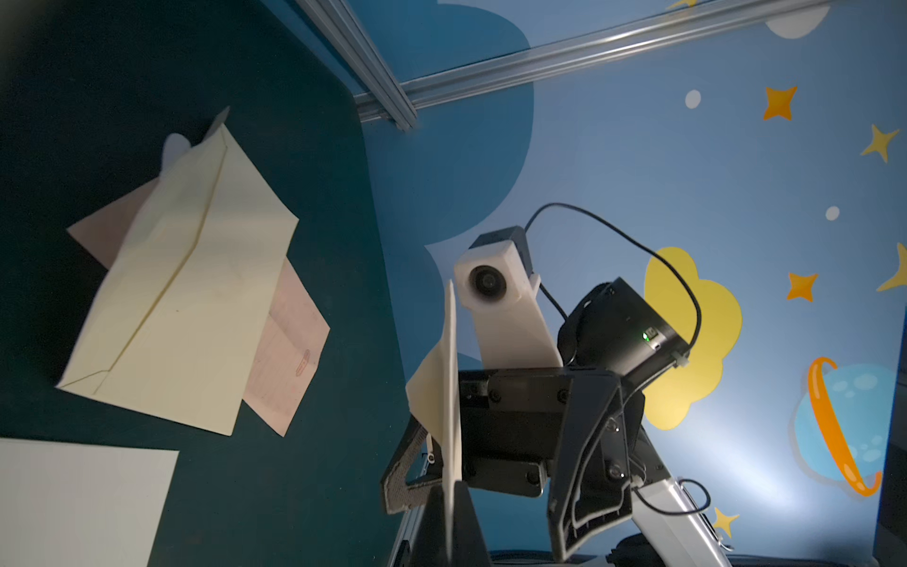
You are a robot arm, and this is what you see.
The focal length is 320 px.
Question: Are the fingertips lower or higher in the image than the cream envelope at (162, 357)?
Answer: lower

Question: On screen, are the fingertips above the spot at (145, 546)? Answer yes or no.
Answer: yes

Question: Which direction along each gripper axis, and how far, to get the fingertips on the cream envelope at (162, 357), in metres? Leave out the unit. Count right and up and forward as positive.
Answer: (-0.183, -0.031, 0.106)

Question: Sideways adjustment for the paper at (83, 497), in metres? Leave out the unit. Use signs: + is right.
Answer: -0.185

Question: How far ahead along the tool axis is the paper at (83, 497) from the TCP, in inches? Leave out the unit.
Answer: 1.6

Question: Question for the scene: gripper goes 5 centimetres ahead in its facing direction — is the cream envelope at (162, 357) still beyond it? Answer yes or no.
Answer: yes

